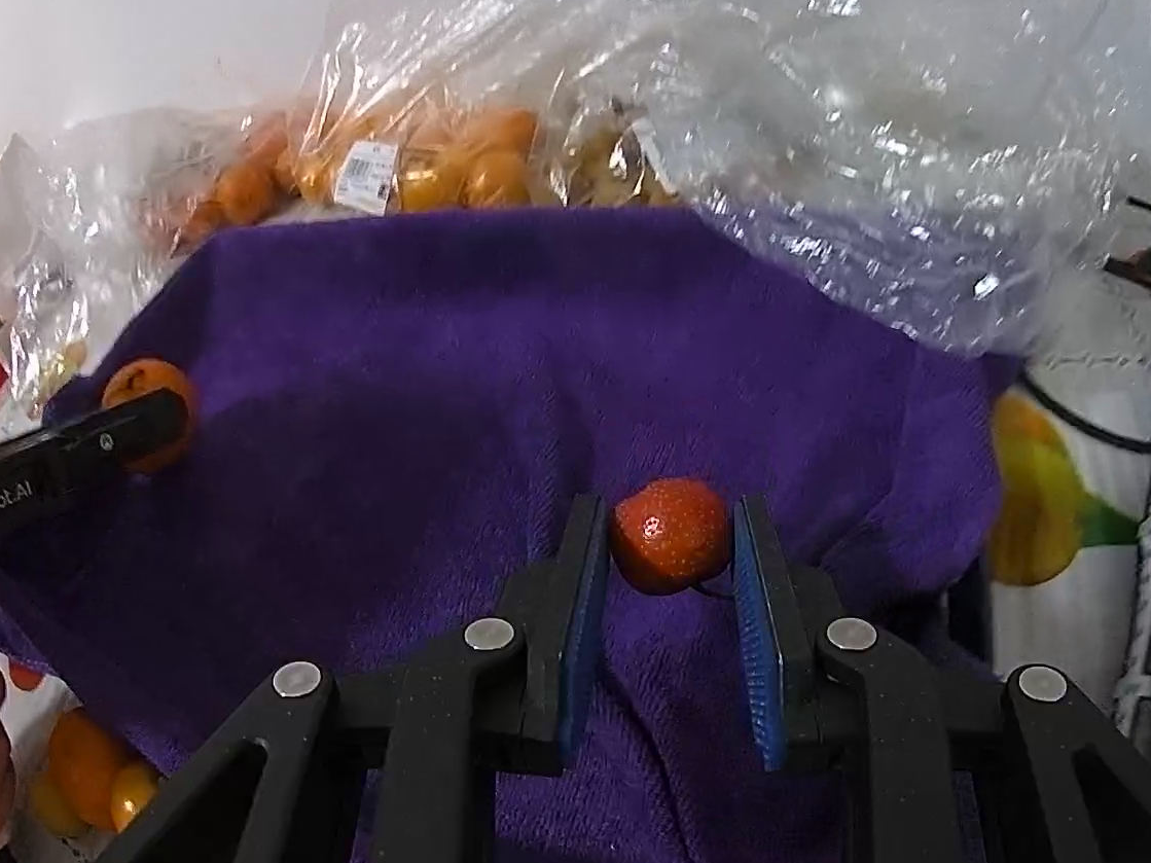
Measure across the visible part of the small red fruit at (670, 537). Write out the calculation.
Real span ≈ 2.1 cm
Opposite edges: (670, 479), (670, 594)
Span in pixels = 594 - 479 = 115 px
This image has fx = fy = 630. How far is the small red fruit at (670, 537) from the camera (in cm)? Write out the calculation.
Depth = focal length × real span / span in pixels = 630 × 2.1 / 115 = 11.5 cm
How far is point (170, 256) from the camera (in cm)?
30.0
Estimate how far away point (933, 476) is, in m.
0.134
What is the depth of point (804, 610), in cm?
8.5
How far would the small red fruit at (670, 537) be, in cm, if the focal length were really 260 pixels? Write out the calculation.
Depth = focal length × real span / span in pixels = 260 × 2.1 / 115 = 4.7 cm
